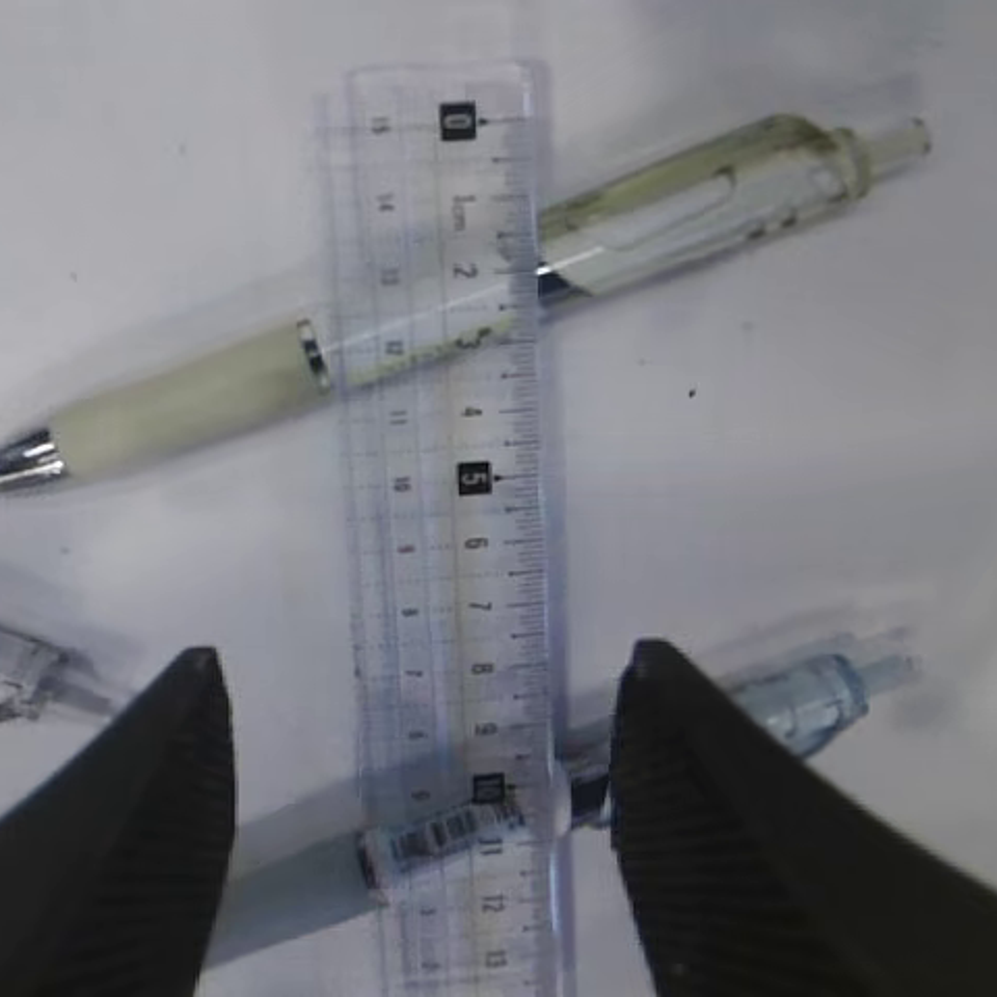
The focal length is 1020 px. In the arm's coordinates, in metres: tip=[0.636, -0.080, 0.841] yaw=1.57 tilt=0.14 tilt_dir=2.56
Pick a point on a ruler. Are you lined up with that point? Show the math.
Ruler: at (451, 522)
Spot straight below the gripper: (394, 536)
Error right in the image ≈ 0.009 m
Error up in the image ≈ 0.002 m
Image right, in the arm's axes = (cos(yaw), sin(yaw)) = (cos(1.57), sin(1.57)) = (0.001, 1.000)
Image up, in the arm's axes = (-sin(yaw), cos(yaw)) = (-1.000, 0.001)
Move = error right · image right + error up · image up = 0.009 · (0.001, 1.000) + 0.002 · (-1.000, 0.001) = (-0.002, 0.009) m
Target = tip + move = (0.636, -0.080) + (-0.002, 0.009) = (0.634, -0.071) m
Distance to move = √((-0.002)² + 0.009²) = 0.009 m
Lined up (within 0.02 m)? 0.009 < 0.02, so yes
